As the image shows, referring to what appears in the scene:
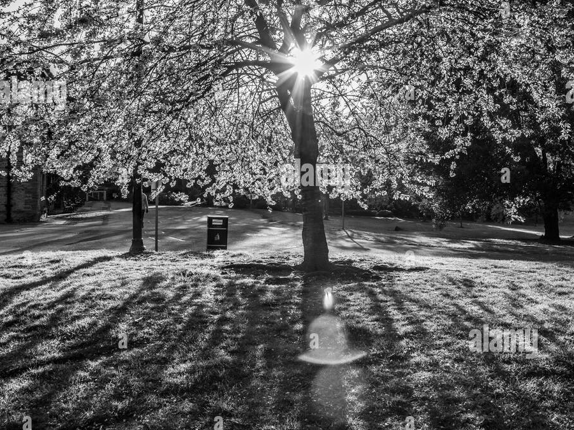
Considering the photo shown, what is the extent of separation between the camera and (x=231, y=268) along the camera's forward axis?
1208 cm

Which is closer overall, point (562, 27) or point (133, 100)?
point (562, 27)

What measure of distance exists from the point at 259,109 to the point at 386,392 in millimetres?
9567

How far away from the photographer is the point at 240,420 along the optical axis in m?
4.09

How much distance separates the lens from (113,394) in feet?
15.2

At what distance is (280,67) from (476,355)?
831 centimetres

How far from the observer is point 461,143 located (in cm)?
1044

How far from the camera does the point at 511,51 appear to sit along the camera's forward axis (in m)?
7.24

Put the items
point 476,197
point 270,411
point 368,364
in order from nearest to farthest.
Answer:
point 270,411
point 368,364
point 476,197

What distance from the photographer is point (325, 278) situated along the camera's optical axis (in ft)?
34.7

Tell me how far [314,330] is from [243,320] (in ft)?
3.87

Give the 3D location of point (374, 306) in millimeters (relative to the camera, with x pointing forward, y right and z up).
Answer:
(7877, 1511, -1582)

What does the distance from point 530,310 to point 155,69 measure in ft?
24.3

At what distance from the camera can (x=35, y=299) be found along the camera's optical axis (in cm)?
843

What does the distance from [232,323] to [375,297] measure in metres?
2.98

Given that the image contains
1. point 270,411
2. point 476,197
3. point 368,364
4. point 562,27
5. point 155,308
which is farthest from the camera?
point 476,197

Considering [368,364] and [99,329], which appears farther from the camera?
[99,329]

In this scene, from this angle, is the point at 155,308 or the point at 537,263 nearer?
the point at 155,308

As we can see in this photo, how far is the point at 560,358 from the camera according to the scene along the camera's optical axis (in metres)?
5.27

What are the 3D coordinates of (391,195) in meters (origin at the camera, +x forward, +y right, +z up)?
(14.91, 3.47, 0.65)

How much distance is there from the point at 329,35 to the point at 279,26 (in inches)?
105

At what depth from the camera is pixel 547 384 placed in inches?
181

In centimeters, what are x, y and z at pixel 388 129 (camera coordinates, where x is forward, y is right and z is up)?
(1257, 282, 237)
